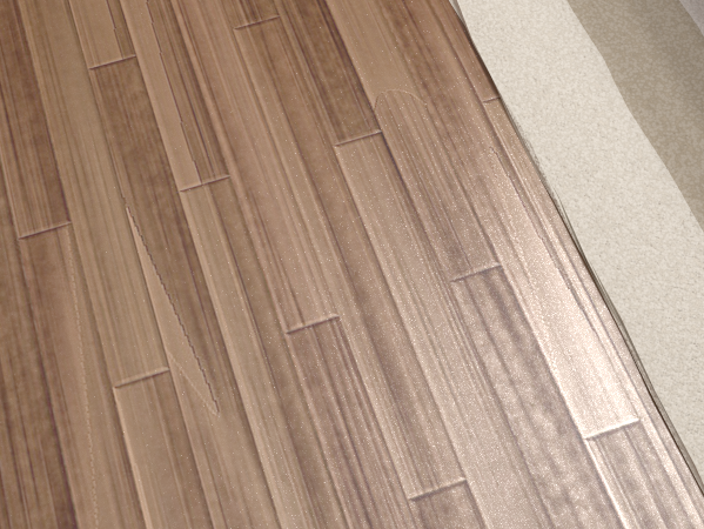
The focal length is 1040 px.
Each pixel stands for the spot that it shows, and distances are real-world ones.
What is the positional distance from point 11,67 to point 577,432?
3.60ft

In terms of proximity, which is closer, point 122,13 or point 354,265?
point 354,265

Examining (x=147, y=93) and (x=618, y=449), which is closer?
(x=618, y=449)

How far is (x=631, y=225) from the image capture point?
1595 mm

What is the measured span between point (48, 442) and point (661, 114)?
3.51 feet

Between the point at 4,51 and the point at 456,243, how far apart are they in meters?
0.85

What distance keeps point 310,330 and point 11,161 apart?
22.6 inches

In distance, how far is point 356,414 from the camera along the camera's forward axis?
1470mm

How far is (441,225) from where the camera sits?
1606 mm

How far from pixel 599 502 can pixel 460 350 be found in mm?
278

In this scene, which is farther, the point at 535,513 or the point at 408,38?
the point at 408,38

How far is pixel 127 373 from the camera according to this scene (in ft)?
4.92

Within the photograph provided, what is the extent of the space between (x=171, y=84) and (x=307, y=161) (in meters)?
0.28

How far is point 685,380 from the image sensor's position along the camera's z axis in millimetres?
1481

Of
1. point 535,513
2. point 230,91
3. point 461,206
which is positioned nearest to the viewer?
point 535,513

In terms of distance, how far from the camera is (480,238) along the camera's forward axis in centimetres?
160

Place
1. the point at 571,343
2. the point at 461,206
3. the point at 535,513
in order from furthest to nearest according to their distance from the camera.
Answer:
the point at 461,206 > the point at 571,343 > the point at 535,513

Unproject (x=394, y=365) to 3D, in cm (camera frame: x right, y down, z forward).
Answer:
(6, 14, 150)

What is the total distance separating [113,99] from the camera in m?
1.72

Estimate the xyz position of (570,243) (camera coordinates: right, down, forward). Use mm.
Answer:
(331, -32, 1591)

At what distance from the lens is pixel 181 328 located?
1531 millimetres

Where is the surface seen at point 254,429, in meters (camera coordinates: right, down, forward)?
(-0.14, 0.23, 1.46)

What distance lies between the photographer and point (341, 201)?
5.34ft
